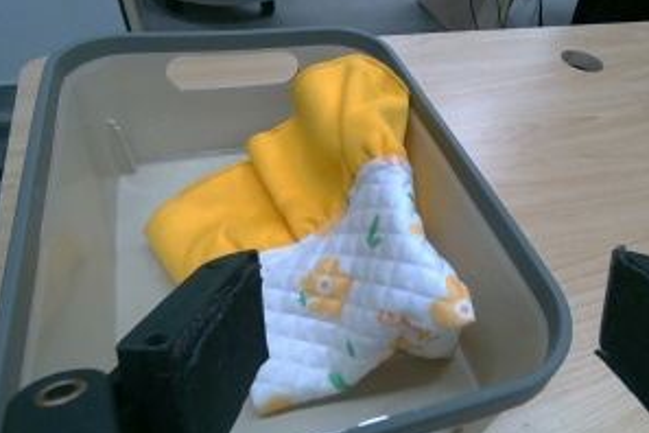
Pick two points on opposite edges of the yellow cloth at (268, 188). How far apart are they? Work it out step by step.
Actual size ≈ 16.3 cm
Endpoints: (171, 273), (396, 78)
Size in pixels = √((396 − 171)² + (273 − 78)²) = 298 px
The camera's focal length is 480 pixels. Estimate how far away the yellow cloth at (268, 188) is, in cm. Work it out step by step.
Distance from the camera = focal length × actual size ÷ size in pixels = 480 × 16.3 ÷ 298 = 26.3 cm
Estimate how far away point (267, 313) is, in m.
0.235
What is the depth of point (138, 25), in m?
1.237
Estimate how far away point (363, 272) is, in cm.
21.9
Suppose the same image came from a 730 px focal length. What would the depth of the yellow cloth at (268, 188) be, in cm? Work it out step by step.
Distance from the camera = focal length × actual size ÷ size in pixels = 730 × 16.3 ÷ 298 = 39.9 cm
